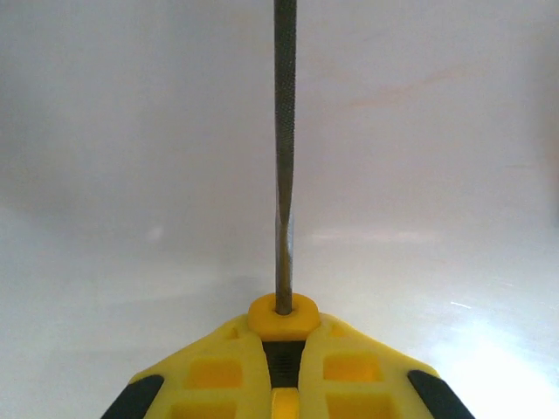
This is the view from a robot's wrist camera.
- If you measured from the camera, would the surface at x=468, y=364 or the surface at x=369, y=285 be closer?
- The surface at x=369, y=285
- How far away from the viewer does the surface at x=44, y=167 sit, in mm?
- About 86 mm
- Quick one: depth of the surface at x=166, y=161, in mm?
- About 88 mm
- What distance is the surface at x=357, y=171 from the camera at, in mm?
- About 97 mm
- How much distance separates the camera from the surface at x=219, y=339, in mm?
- About 78 mm
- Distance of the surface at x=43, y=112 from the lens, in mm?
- About 80 mm
